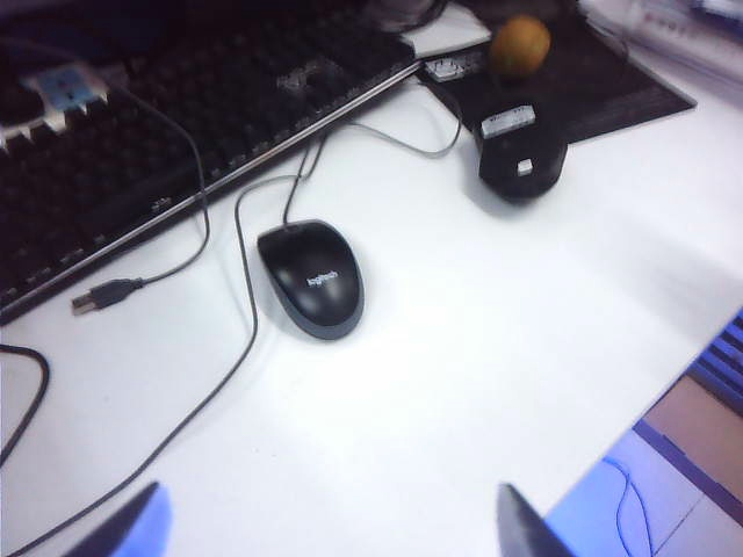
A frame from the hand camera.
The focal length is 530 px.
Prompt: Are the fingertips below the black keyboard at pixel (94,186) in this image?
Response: Yes.

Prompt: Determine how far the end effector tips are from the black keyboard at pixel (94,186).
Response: That's about 14.3 in.

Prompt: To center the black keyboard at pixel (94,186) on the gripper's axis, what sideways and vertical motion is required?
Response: You'd move 7.9 in to the left and 1.8 in down.

